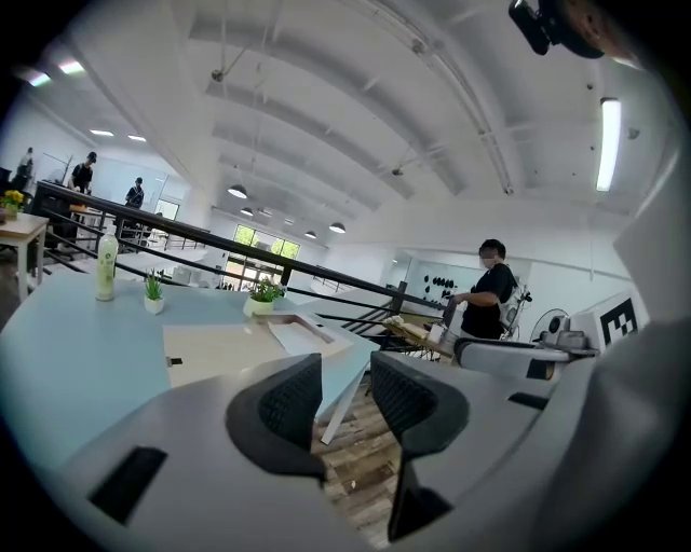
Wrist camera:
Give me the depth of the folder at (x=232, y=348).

15 in

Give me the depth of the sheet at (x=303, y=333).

26 in

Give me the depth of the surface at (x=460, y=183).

115 in

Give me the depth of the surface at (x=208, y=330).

16 in

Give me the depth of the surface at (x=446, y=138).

80 in

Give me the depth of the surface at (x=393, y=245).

180 in

